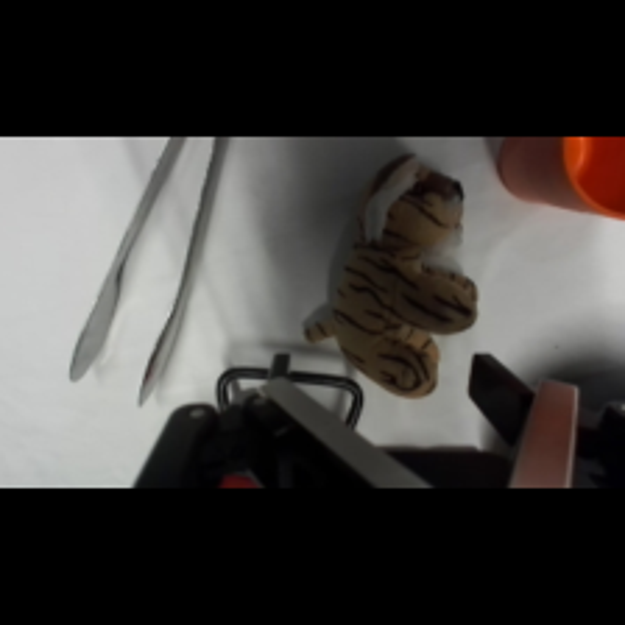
| larger camera distance pixel [397, 400] or the orange cup located at [565, 171] | pixel [397, 400] |
| depth of the tiger located at [397, 285] (centimetres) | 18.8 |
| the tiger located at [397, 285] to the orange cup located at [565, 171] dist (centimetres) | 9.2 |
| Euclidean distance pixel [397, 400] to pixel [431, 330] (centimetres) | 11.1 |
| distant one of pixel [375, 154], pixel [431, 330] | pixel [375, 154] |
| depth reading for pixel [252, 224] (centimetres) | 24.2 |
